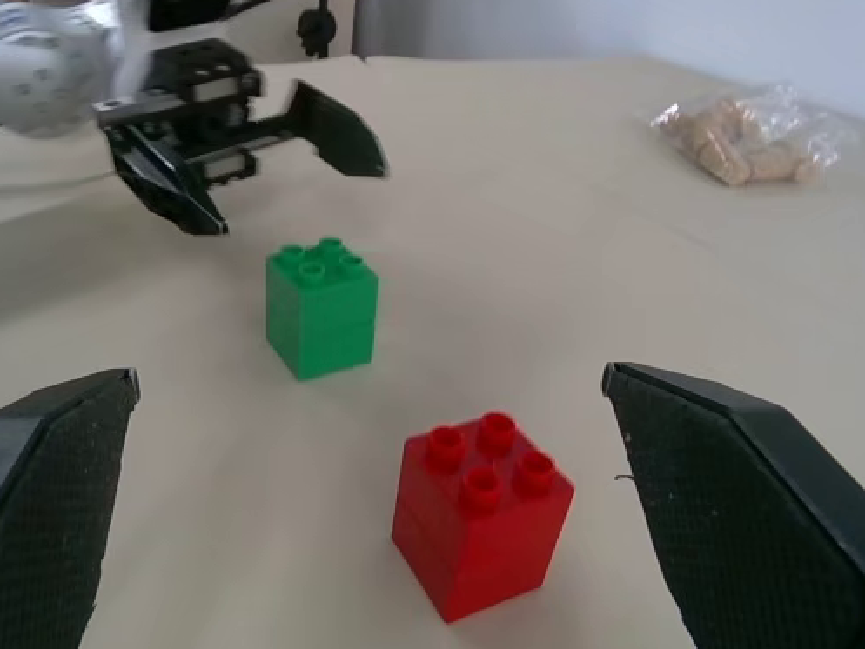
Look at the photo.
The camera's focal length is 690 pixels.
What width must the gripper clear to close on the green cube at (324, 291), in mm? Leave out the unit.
42

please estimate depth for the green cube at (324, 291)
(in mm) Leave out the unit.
243

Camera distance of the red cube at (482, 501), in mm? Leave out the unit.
157

